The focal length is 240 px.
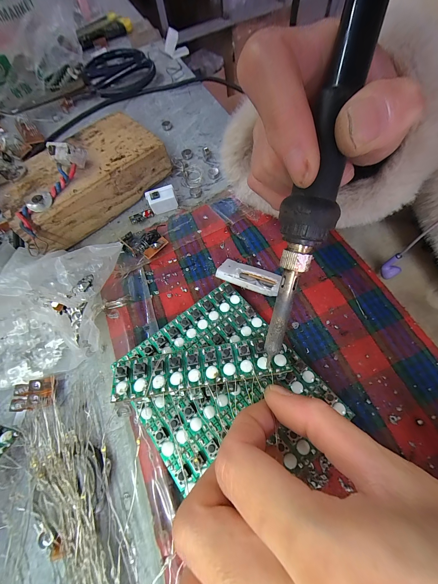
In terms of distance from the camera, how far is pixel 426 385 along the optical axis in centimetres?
14.3

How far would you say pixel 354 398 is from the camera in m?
0.144

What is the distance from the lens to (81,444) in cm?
14.1

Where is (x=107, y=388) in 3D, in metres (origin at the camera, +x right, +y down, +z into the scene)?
(-0.077, 0.067, 0.163)

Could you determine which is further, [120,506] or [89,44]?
[89,44]

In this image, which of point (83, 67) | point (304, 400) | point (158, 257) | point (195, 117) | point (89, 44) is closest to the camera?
point (304, 400)

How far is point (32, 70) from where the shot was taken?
11.99 inches

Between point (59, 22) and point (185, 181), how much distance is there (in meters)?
0.287

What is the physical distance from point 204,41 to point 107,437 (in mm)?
1371

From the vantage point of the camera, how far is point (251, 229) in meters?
0.200

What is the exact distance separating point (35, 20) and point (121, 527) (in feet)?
1.612

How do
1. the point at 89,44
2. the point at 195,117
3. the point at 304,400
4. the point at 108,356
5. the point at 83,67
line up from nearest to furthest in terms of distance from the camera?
the point at 304,400
the point at 108,356
the point at 195,117
the point at 83,67
the point at 89,44

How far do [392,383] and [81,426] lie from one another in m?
0.199

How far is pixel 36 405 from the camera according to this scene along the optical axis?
148 millimetres

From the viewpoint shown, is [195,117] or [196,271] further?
[195,117]

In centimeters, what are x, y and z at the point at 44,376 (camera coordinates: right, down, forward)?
(-12.2, 5.9, 16.5)

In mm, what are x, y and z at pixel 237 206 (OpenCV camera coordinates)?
(17, -77, 213)

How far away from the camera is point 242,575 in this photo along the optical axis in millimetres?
63

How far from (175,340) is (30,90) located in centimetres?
39.8

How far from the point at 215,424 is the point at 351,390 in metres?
0.086

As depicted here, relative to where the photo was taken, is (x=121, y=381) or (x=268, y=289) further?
(x=268, y=289)

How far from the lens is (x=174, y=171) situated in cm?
24.2

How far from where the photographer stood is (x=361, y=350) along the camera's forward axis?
15.5 cm
